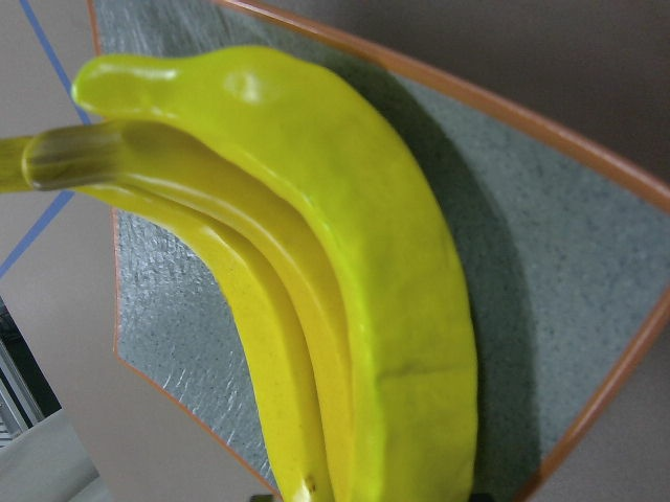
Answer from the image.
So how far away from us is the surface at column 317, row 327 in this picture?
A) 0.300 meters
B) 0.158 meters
B
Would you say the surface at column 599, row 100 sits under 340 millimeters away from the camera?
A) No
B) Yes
B
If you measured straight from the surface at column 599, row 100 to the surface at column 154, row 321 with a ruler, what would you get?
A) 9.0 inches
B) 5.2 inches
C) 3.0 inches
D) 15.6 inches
A
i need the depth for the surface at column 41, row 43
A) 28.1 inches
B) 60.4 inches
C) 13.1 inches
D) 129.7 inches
C
